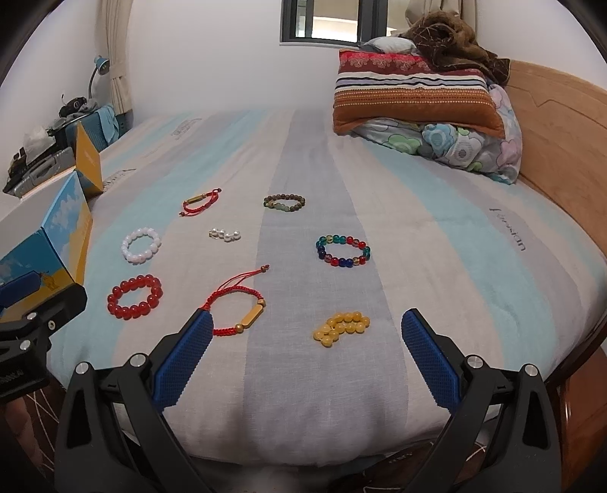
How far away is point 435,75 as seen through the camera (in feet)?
1.995

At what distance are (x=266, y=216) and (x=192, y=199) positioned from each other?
0.151m

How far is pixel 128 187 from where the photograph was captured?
44.9cm

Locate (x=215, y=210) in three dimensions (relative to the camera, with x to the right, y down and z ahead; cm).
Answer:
(-15.6, -6.1, 35.9)

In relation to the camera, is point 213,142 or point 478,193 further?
point 213,142

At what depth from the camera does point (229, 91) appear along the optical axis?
3.370ft

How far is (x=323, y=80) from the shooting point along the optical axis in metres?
1.027

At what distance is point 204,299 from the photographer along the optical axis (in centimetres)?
23.0

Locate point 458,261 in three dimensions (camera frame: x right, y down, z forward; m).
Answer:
(0.219, 0.021, 0.296)

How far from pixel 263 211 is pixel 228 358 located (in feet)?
0.785

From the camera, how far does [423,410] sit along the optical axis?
150 millimetres

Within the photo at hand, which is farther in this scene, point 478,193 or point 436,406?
point 478,193

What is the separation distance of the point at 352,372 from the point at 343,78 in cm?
99.6

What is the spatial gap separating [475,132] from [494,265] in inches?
22.43

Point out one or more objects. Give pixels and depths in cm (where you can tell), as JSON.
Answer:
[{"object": "gold tube", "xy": [252, 315], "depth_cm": 21.7}, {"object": "yellow bead bracelet", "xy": [341, 328]}]

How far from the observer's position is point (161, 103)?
0.998 m

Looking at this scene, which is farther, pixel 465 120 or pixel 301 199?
pixel 465 120

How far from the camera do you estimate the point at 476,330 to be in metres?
0.209
